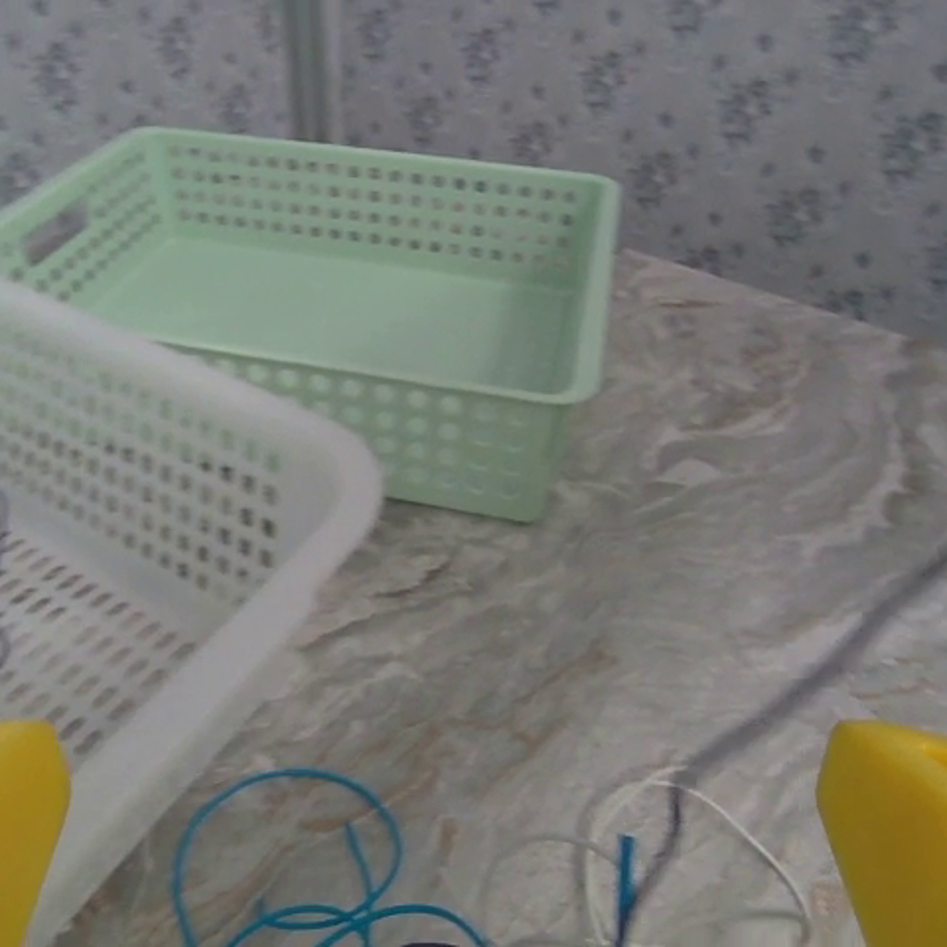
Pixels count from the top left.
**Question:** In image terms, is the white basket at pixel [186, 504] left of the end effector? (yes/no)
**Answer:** Yes

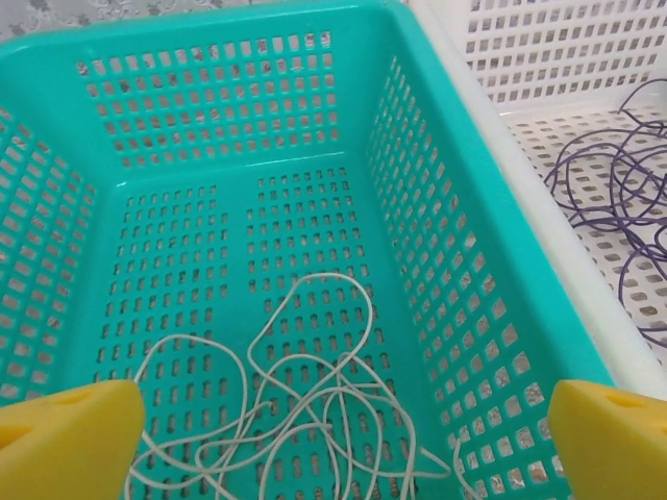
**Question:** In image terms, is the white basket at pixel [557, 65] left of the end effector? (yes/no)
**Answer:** No

